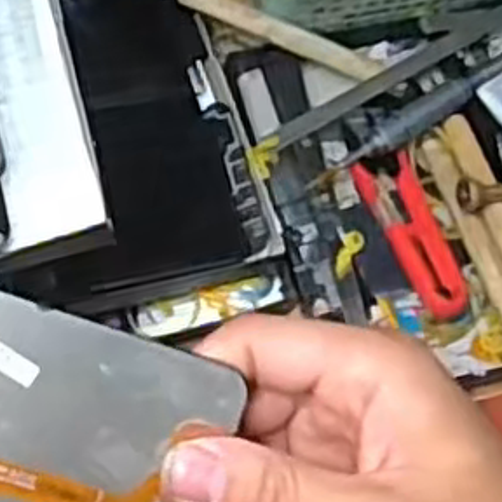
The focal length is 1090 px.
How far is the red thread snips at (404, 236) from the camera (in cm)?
44.5
